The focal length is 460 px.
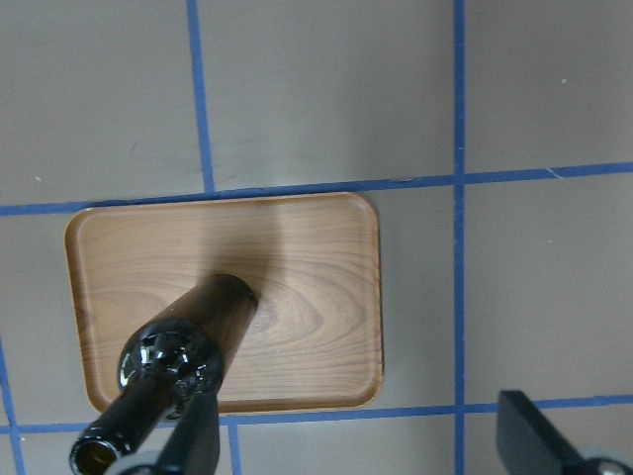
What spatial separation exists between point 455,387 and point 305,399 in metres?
0.160

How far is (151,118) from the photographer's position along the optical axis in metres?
0.445

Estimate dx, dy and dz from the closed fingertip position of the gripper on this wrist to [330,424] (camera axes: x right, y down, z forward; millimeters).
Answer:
(-1, 144, 333)

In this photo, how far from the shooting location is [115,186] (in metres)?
0.456

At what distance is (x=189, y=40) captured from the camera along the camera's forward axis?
0.433 m

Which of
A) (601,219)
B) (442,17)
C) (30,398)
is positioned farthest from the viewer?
(30,398)

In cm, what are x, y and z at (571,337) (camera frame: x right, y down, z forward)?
(26.0, 10.5, 47.4)

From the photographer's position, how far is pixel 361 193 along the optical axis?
45.3 centimetres

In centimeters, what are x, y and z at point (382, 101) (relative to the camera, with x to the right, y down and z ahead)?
(5.9, -12.9, 43.9)

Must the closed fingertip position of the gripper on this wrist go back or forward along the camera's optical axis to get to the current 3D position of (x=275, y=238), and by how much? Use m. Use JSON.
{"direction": "forward", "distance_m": 0.301}

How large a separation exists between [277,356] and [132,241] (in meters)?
0.190

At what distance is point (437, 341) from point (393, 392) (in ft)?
0.237

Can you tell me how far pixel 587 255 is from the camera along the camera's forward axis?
1.507ft

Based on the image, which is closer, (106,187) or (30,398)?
(106,187)

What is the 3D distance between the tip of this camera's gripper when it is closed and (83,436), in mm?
161

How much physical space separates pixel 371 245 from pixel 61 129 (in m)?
0.326

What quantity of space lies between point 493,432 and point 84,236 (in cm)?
47.6

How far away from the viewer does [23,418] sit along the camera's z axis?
49.9cm

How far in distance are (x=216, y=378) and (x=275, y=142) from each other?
23.0 centimetres

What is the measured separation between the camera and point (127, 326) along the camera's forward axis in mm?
478

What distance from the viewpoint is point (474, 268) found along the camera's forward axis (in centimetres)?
46.3

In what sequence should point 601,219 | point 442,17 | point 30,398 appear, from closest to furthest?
point 442,17 < point 601,219 < point 30,398

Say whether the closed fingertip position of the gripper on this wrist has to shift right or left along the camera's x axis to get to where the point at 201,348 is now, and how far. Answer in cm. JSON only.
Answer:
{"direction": "left", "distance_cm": 9.4}

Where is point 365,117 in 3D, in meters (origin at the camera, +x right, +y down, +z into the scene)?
(0.043, -0.115, 0.441)

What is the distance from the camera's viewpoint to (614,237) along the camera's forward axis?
1.496 feet

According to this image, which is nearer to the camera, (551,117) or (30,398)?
(551,117)

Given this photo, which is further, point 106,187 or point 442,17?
point 106,187
